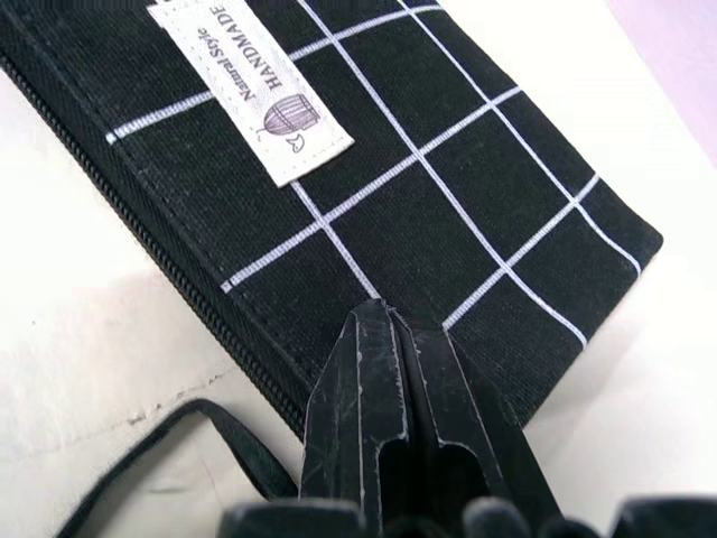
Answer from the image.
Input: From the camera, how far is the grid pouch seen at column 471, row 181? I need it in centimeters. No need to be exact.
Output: Approx. 13cm.
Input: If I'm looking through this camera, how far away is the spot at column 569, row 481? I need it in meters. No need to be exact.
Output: Approx. 0.12m.
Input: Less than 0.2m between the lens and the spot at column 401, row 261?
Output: Yes.
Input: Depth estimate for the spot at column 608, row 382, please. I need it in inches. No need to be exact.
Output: Approx. 6in.
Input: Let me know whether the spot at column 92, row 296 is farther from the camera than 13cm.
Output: No.
